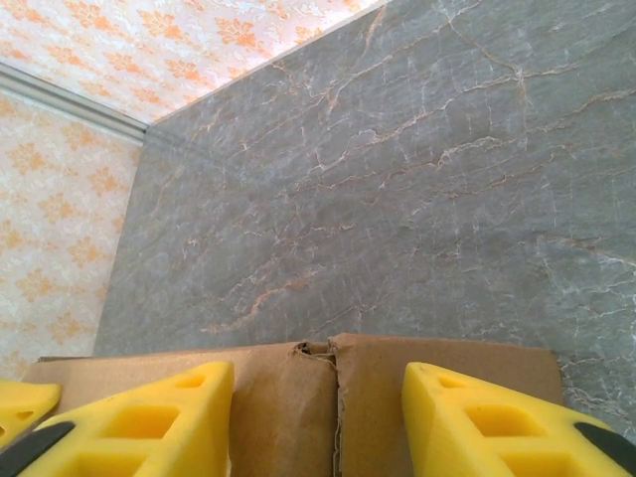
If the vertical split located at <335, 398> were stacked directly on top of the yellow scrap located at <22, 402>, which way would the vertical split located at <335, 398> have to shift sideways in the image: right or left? left
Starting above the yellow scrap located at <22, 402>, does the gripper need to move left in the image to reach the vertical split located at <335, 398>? no
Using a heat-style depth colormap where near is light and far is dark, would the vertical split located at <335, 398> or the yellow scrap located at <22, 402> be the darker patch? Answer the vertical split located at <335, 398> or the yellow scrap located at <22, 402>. the yellow scrap
